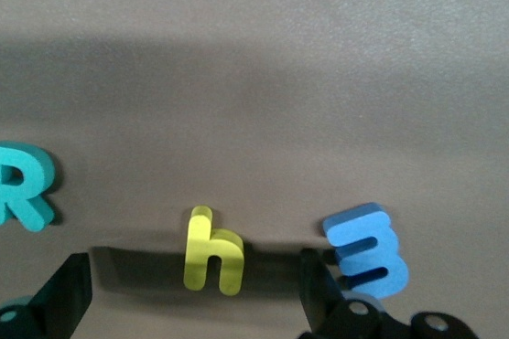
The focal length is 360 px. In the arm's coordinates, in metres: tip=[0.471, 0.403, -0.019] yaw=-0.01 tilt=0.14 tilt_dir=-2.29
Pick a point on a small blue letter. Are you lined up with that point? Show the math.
Small blue letter: at (10, 195)
Going straight down, the gripper lands at: (195, 256)
Offset right in the image ≈ -0.069 m
Offset up in the image ≈ 0.038 m
Image right, in the arm's axes = (cos(yaw), sin(yaw)) = (cos(-0.01), sin(-0.01)) = (1.000, -0.010)
Image up, in the arm's axes = (-sin(yaw), cos(yaw)) = (0.010, 1.000)
Move = offset right × image right + offset up × image up = -0.069 × (1.000, -0.010) + 0.038 × (0.010, 1.000) = (-0.069, 0.039) m
Goal = tip + move = (0.471, 0.403) + (-0.069, 0.039) = (0.402, 0.442) m
Distance to move = √((-0.069)² + 0.039²) = 0.079 m
Lined up (within 0.02 m)? 0.079 ≥ 0.02, so no
